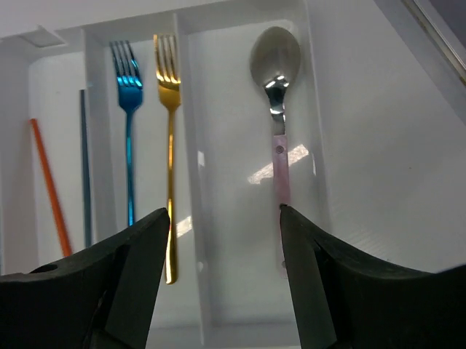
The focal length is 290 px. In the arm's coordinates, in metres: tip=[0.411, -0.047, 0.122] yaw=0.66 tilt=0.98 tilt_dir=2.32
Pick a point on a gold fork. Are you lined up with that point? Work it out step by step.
Gold fork: at (164, 43)
Going straight down, the gripper lands at: (244, 210)
Offset right in the image ≈ -0.067 m
Offset up in the image ≈ 0.147 m
Image right, in the arm's axes = (cos(yaw), sin(yaw)) = (cos(0.66), sin(0.66)) = (0.790, 0.613)
Image up, in the arm's axes = (-sin(yaw), cos(yaw)) = (-0.613, 0.790)
Move = offset right × image right + offset up × image up = -0.067 × (0.790, 0.613) + 0.147 × (-0.613, 0.790) = (-0.143, 0.075) m
New position = tip + move = (0.411, -0.047) + (-0.143, 0.075) = (0.268, 0.028) m
Length of the move = √((-0.143)² + 0.075²) = 0.161 m
Lined up (within 0.02 m)? 0.161 ≥ 0.02, so no
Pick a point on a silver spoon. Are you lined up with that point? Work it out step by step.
Silver spoon: at (275, 54)
Going straight down, the gripper lands at: (244, 210)
Offset right in the image ≈ 0.029 m
Offset up in the image ≈ 0.131 m
Image right, in the arm's axes = (cos(yaw), sin(yaw)) = (cos(0.66), sin(0.66)) = (0.790, 0.613)
Image up, in the arm's axes = (-sin(yaw), cos(yaw)) = (-0.613, 0.790)
Move = offset right × image right + offset up × image up = 0.029 × (0.790, 0.613) + 0.131 × (-0.613, 0.790) = (-0.057, 0.121) m
New position = tip + move = (0.411, -0.047) + (-0.057, 0.121) = (0.354, 0.074) m
Length of the move = √((-0.057)² + 0.121²) = 0.134 m
Lined up (within 0.02 m)? 0.134 ≥ 0.02, so no
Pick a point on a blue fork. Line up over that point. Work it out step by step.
Blue fork: at (127, 69)
Going straight down, the gripper lands at: (244, 210)
Offset right in the image ≈ -0.101 m
Offset up in the image ≈ 0.125 m
Image right, in the arm's axes = (cos(yaw), sin(yaw)) = (cos(0.66), sin(0.66)) = (0.790, 0.613)
Image up, in the arm's axes = (-sin(yaw), cos(yaw)) = (-0.613, 0.790)
Move = offset right × image right + offset up × image up = -0.101 × (0.790, 0.613) + 0.125 × (-0.613, 0.790) = (-0.156, 0.037) m
New position = tip + move = (0.411, -0.047) + (-0.156, 0.037) = (0.255, -0.010) m
Length of the move = √((-0.156)² + 0.037²) = 0.160 m
Lined up already (within 0.02 m)? 0.160 ≥ 0.02, so no
